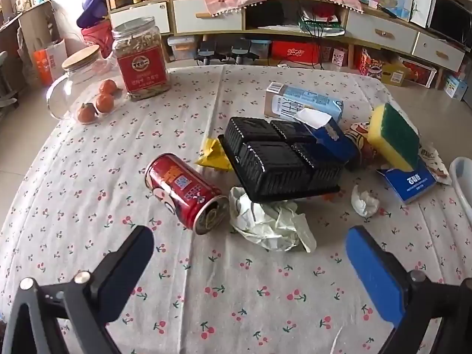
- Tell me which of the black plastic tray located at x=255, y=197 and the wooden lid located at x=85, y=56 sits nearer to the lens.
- The black plastic tray.
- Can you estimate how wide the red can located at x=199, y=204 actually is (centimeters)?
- 4.6 centimeters.
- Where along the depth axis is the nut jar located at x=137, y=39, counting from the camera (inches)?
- 12.9 inches.
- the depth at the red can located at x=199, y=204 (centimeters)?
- 20.2 centimeters.
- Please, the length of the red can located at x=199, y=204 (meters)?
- 0.097 meters.
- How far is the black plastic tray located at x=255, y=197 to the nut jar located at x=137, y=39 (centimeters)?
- 34.6 centimeters.
